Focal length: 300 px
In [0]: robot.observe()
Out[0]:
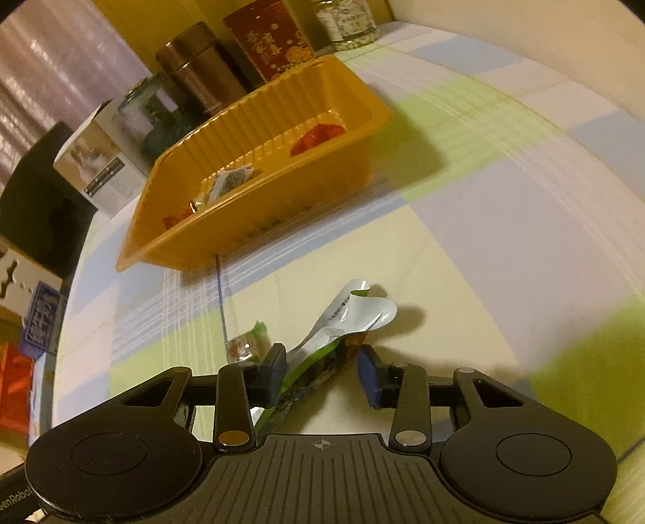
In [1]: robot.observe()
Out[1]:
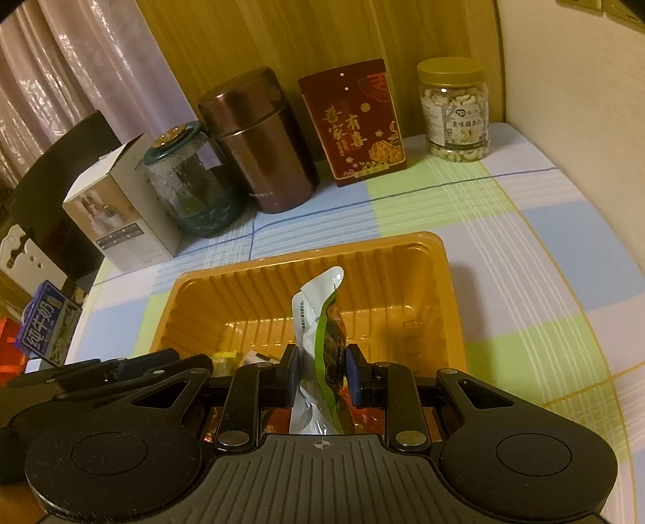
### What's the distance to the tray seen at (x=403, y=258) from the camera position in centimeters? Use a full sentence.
The tray seen at (x=403, y=258) has a depth from the camera of 24.5 centimetres.

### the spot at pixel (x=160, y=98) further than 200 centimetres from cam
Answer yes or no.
no

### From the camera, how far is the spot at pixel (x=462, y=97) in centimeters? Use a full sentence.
The camera is separated from the spot at pixel (x=462, y=97) by 30.5 centimetres.

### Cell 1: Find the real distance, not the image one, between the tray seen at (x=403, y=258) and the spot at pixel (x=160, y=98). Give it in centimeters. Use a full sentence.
The segment joining the tray seen at (x=403, y=258) and the spot at pixel (x=160, y=98) has a length of 135.8 centimetres.

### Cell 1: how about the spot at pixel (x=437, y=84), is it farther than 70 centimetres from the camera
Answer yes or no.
no

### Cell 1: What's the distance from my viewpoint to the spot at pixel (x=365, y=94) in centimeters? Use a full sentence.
In camera coordinates, the spot at pixel (x=365, y=94) has a depth of 31.5 centimetres.

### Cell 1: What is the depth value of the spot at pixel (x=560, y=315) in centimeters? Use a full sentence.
The z-distance from the camera to the spot at pixel (x=560, y=315) is 21.5 centimetres.

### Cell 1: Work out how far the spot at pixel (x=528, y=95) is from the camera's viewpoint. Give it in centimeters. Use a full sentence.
The range from the camera to the spot at pixel (x=528, y=95) is 32.3 centimetres.

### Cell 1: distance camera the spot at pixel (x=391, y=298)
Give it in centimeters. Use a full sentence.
Looking through the camera, the spot at pixel (x=391, y=298) is about 27.4 centimetres away.

